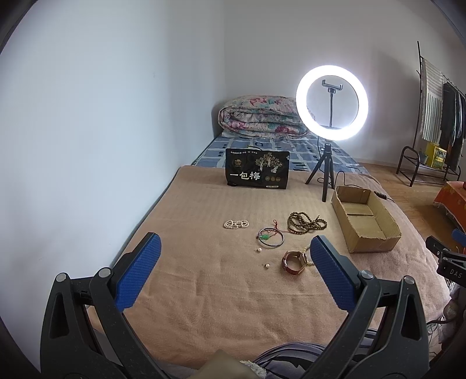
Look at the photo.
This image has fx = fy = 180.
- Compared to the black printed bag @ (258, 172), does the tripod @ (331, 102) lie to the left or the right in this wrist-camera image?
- right
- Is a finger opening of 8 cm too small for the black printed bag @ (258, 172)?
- yes
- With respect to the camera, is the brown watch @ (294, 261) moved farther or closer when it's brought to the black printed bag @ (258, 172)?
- farther
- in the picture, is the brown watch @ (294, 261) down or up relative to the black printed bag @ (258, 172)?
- down
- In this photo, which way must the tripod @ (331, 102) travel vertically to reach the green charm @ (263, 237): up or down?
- down
